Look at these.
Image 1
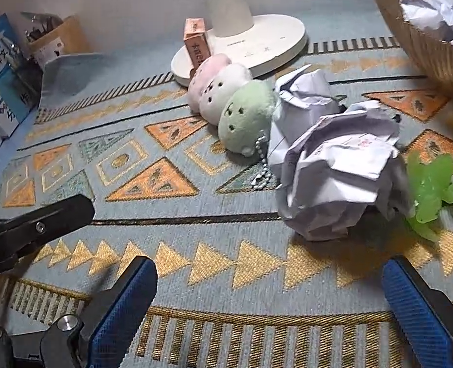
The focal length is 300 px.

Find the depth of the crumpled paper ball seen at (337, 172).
roughly 107 mm
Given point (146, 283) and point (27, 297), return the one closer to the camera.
point (146, 283)
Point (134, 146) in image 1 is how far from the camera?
roughly 265 mm
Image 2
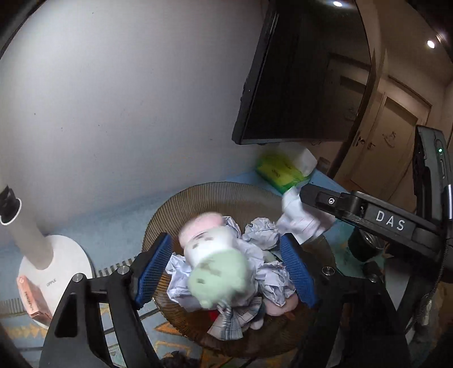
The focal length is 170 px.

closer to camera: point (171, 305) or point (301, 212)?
point (171, 305)
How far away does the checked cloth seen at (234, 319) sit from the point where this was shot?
roughly 137 mm
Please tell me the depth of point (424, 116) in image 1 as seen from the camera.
roughly 175 mm
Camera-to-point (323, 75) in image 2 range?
roughly 253 mm
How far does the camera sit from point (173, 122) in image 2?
roughly 257 mm
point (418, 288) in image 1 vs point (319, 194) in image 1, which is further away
point (319, 194) in image 1
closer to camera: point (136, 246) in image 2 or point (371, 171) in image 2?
point (136, 246) in image 2
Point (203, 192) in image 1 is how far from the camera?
roughly 199 mm
